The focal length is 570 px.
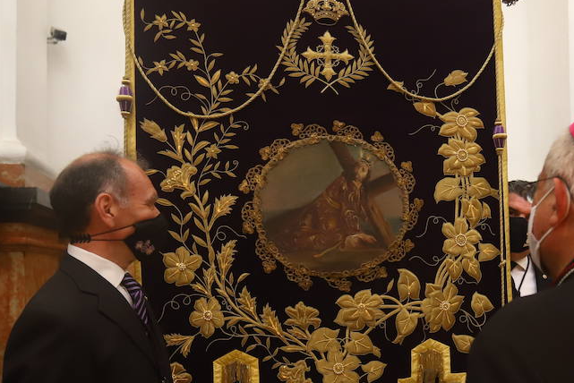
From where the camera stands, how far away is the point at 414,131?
2.29 metres

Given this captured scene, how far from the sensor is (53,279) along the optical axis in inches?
66.5

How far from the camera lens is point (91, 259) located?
178cm

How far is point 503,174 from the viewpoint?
2.25 metres

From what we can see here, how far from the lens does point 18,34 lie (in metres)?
4.04

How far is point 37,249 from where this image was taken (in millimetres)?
3731

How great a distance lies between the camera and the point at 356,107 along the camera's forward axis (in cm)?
231

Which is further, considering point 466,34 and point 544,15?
point 544,15

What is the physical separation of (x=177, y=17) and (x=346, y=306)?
1.26m

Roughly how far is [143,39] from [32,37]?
7.37 ft

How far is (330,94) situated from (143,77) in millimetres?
690

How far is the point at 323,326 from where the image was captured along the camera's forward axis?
7.07ft

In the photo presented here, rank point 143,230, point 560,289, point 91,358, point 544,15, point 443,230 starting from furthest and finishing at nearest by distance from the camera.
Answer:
point 544,15, point 443,230, point 143,230, point 91,358, point 560,289

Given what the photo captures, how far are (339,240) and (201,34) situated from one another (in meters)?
0.93

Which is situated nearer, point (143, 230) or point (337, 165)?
point (143, 230)

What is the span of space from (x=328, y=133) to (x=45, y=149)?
108 inches

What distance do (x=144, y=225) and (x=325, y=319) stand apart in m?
0.75

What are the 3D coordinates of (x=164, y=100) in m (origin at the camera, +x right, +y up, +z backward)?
(-0.43, 0.32, -2.27)

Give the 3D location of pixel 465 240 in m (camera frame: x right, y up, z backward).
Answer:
(0.72, -0.19, -2.20)

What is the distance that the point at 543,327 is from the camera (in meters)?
0.89

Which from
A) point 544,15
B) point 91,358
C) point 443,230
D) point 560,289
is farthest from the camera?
point 544,15

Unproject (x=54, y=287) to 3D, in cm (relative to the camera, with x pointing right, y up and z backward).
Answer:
(-61, -27, -164)

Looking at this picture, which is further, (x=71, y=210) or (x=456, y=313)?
(x=456, y=313)
